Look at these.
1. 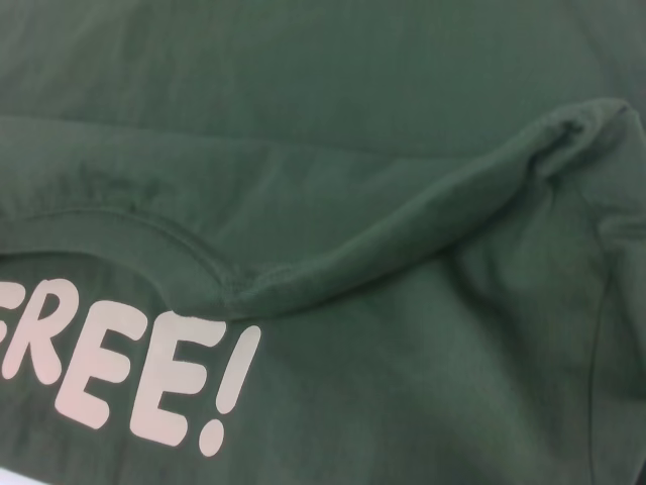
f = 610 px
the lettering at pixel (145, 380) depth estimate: 259 mm
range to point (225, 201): 282 mm
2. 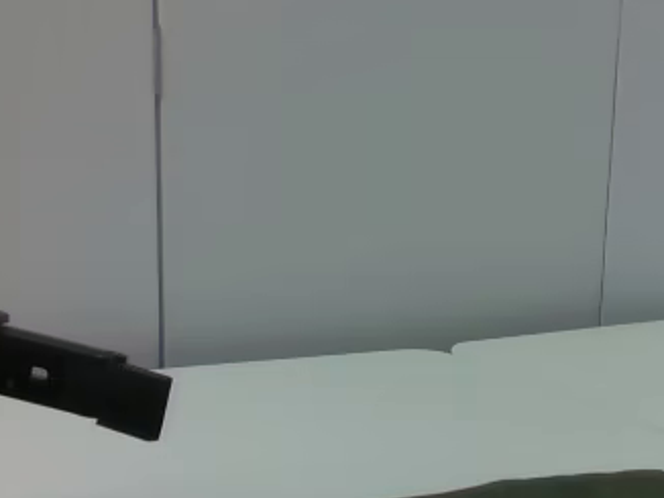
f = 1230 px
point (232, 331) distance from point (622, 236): 352 mm
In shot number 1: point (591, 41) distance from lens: 250 mm
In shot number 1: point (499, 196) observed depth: 230 mm
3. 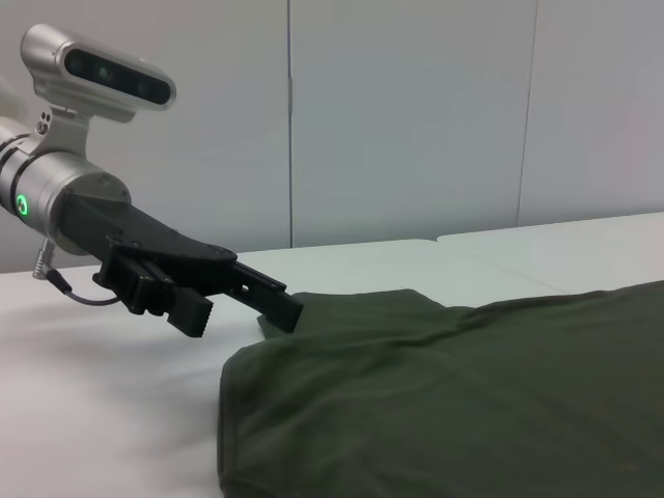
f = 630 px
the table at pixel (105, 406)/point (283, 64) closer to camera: the table at pixel (105, 406)
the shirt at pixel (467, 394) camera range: 434 mm
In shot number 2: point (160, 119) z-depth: 856 mm
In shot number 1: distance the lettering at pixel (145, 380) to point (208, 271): 52 mm
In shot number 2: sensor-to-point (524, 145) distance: 980 mm
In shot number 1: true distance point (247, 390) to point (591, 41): 196 mm
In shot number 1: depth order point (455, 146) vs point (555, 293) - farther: point (455, 146)
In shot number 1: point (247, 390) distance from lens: 241 mm
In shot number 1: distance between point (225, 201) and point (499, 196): 123 mm
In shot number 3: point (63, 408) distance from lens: 420 mm
